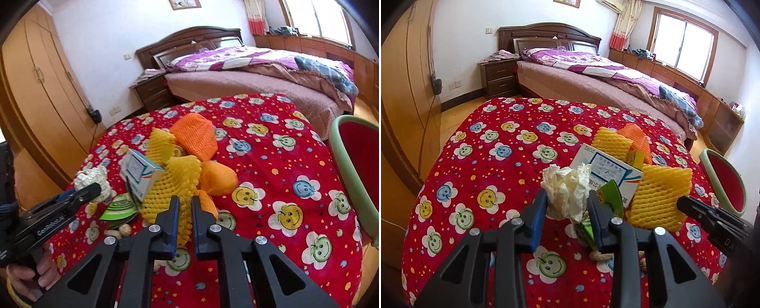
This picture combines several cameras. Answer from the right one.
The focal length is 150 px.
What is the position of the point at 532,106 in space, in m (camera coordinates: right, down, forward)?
(-0.091, -0.125, 0.342)

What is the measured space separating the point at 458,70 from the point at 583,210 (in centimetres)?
210.2

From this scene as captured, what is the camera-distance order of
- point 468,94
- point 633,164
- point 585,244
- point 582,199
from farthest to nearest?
1. point 468,94
2. point 633,164
3. point 585,244
4. point 582,199

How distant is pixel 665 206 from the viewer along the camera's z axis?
0.459 feet

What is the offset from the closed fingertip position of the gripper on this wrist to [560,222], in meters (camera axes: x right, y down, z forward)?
(-0.009, 0.039, 0.019)

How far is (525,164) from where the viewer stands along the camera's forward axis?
0.21m

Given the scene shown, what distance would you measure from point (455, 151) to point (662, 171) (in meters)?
0.33

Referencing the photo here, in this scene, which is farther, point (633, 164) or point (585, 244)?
point (633, 164)

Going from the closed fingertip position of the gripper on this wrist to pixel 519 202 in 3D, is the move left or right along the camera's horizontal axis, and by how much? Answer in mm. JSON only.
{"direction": "left", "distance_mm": 60}

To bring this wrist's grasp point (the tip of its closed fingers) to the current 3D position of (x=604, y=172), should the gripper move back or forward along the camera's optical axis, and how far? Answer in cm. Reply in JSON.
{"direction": "forward", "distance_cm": 4.3}

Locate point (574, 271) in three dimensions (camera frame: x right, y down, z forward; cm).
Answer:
(0.6, 11.5, 11.2)

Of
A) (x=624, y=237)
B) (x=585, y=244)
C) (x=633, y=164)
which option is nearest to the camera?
(x=624, y=237)

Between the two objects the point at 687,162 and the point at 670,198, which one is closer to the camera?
the point at 670,198

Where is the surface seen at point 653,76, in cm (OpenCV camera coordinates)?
(177.4, -168.3, 234.9)

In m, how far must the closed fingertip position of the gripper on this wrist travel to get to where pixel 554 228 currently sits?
0.05

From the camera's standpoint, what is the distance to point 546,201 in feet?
0.34

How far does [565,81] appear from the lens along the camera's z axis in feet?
3.40

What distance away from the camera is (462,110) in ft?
4.53

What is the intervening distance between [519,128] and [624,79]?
0.96 metres

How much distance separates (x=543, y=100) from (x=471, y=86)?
1832 mm

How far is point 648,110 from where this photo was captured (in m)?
0.73

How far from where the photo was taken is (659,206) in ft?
0.47

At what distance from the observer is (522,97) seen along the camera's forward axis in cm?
166.1

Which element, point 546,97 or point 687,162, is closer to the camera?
point 687,162

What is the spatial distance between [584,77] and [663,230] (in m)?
1.19

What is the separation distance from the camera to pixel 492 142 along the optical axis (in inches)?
9.14

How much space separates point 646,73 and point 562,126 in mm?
3217
